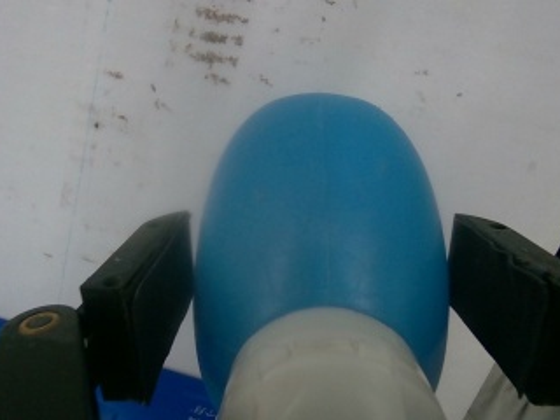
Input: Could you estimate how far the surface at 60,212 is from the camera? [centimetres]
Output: Approximately 23.9 centimetres.
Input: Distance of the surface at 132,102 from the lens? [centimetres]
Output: Approximately 21.9 centimetres.
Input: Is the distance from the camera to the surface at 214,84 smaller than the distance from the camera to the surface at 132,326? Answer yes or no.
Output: No.
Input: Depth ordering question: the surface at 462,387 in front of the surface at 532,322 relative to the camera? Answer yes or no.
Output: No.
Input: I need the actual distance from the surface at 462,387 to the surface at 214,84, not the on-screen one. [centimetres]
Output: Approximately 25.9 centimetres.
